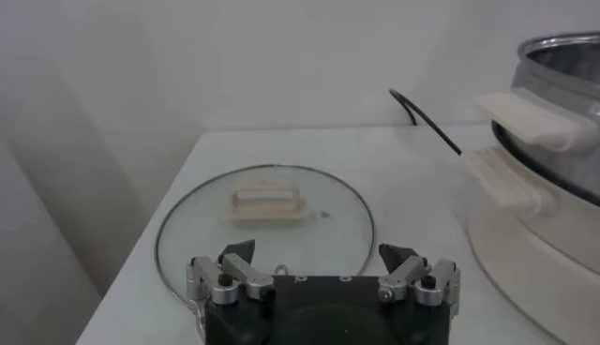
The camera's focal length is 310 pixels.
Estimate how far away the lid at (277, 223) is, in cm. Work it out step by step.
Physical size ≈ 27.8 cm
Opposite edges: (158, 238), (370, 212)
Size in the image = sqrt((370 - 158)^2 + (238 - 212)^2) = 214 px
Distance = focal length * physical size / size in the image = 310 * 27.8 / 214 = 40.3 cm
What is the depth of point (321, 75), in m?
0.59
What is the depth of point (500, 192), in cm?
25.4
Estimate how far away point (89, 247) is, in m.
0.81
